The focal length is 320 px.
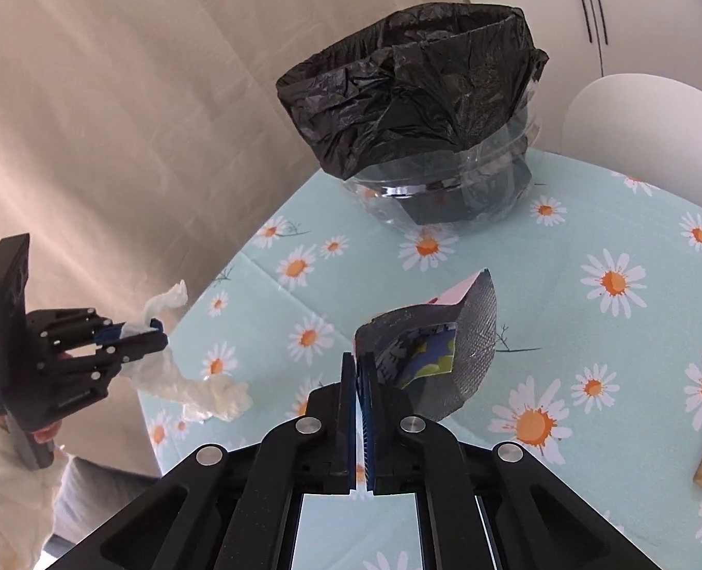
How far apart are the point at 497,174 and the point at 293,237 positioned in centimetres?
27.9

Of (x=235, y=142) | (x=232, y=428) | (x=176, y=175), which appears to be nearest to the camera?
(x=232, y=428)

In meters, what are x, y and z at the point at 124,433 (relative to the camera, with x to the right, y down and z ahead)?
(-0.592, 0.389, 0.604)

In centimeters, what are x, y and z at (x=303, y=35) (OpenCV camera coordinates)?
(-10.8, -57.4, 55.8)

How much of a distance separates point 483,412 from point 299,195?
40.7 cm

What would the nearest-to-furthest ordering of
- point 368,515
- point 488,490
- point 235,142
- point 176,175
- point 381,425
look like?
point 488,490 → point 381,425 → point 368,515 → point 176,175 → point 235,142

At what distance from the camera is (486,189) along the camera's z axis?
9.21 inches

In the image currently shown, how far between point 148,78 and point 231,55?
0.581 ft

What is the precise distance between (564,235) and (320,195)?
0.332 metres

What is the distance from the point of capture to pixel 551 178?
0.282m

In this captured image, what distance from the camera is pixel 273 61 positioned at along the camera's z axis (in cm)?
55.0

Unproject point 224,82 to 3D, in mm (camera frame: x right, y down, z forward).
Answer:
(-255, -407, 507)

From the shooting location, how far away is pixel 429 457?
6.6 cm

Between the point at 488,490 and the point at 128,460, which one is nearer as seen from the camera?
the point at 488,490

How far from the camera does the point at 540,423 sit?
0.174 m

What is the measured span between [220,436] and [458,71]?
378 millimetres

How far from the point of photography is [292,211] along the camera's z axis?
1.519 ft

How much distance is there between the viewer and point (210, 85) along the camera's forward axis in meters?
0.493

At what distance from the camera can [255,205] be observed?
671 mm

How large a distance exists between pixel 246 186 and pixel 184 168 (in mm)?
149

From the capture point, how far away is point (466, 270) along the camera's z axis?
27.3 centimetres

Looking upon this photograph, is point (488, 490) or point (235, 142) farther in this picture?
point (235, 142)

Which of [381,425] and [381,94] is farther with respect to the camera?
[381,94]
